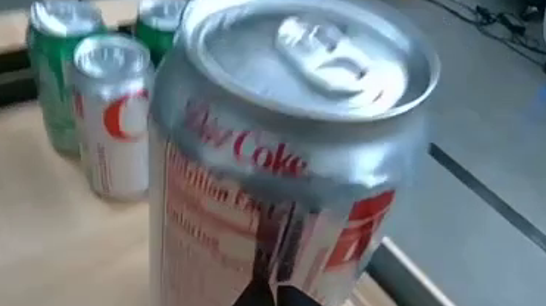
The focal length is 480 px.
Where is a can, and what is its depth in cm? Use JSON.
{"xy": [111, 56], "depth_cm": 35.1}
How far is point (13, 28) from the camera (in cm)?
56.4
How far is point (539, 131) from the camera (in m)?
2.094
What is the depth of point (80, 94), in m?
0.346
